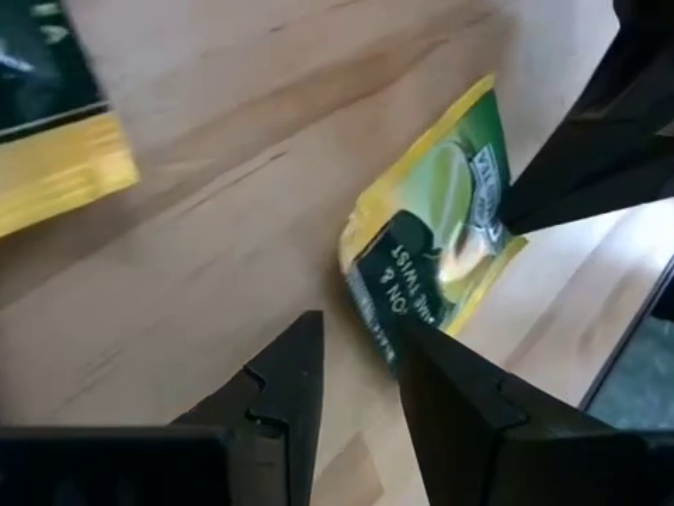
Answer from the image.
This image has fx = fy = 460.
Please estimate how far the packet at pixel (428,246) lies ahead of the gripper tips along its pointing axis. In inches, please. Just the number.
0.9

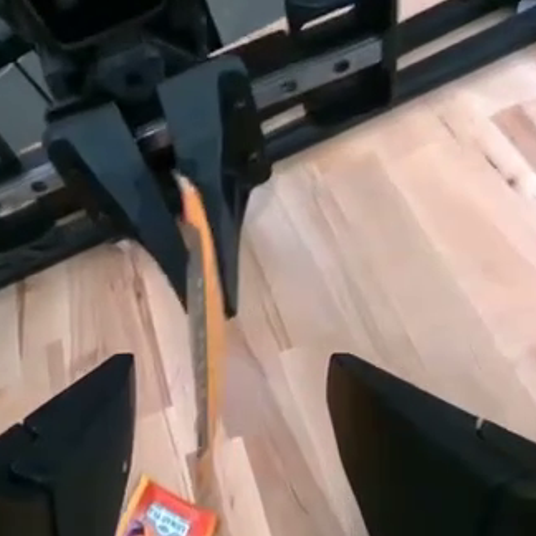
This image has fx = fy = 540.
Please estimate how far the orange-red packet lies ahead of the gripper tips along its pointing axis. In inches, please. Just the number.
7.2

